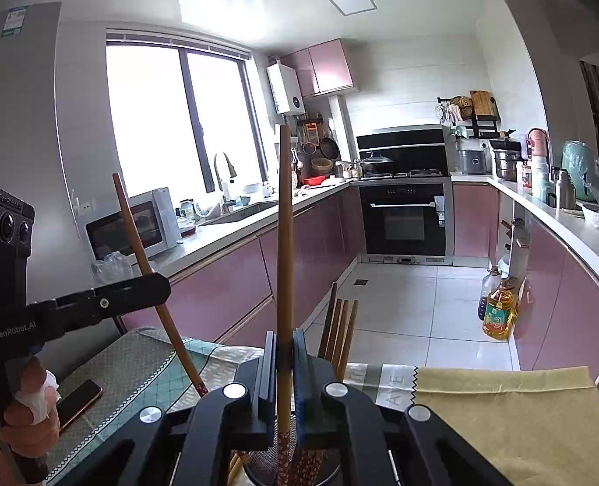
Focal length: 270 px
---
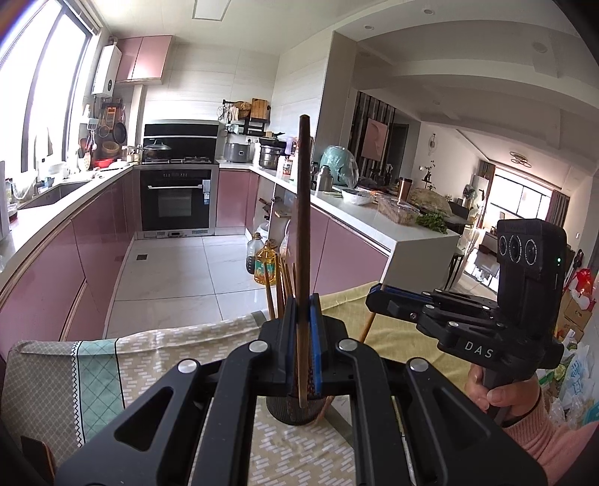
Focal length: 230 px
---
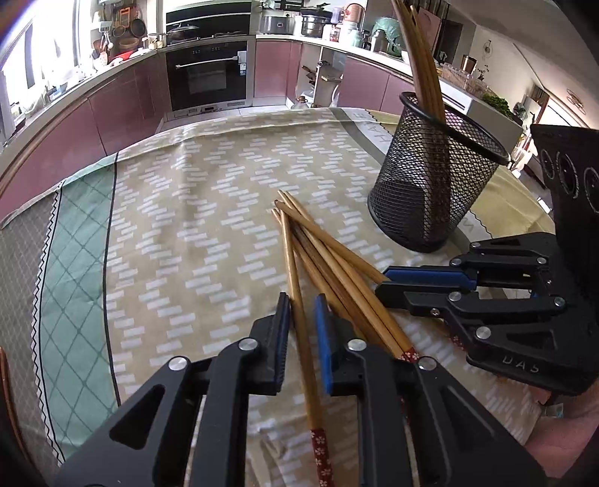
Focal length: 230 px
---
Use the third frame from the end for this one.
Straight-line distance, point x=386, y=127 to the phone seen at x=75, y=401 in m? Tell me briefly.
roughly 2.96 meters

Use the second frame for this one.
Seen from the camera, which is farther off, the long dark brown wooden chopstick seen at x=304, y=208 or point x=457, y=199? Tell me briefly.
Looks like point x=457, y=199.

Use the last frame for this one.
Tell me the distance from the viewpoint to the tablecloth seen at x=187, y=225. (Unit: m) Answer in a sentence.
The depth is 0.15 meters.

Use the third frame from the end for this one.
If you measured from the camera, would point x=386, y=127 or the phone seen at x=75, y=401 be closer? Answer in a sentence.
The phone seen at x=75, y=401 is closer.

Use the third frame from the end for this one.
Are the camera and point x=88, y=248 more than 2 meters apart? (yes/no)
no

